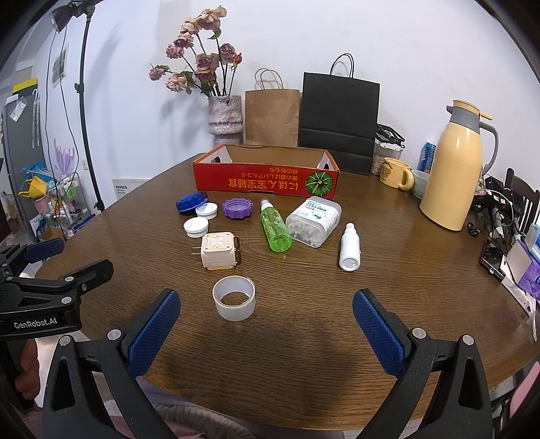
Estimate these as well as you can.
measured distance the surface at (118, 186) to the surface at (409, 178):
152.3 cm
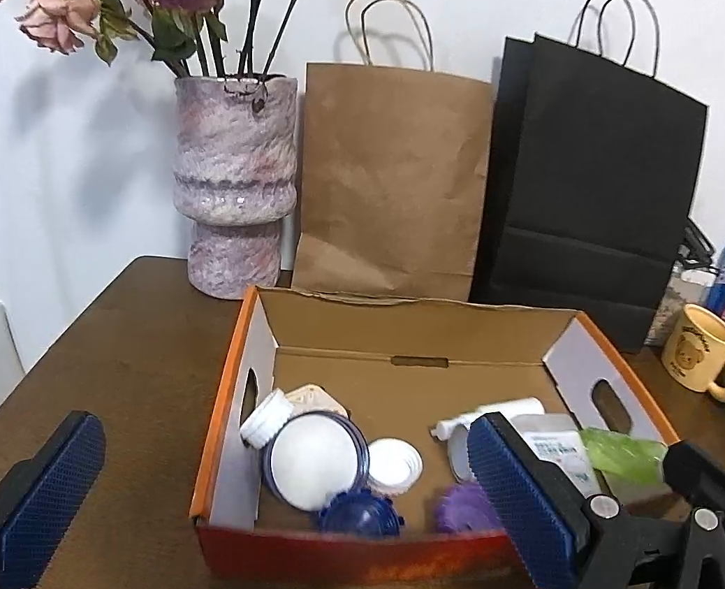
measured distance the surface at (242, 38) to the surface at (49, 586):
53.6 cm
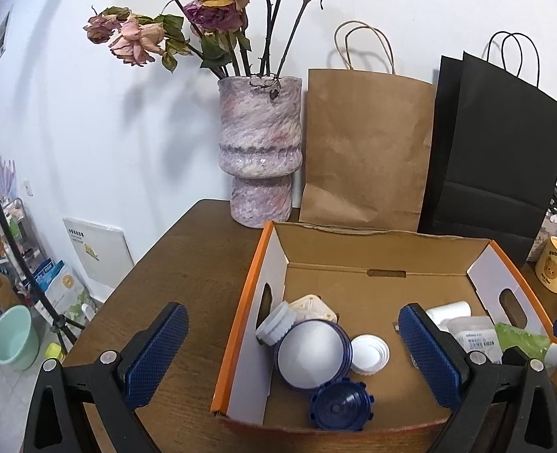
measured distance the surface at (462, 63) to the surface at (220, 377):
43.1 cm
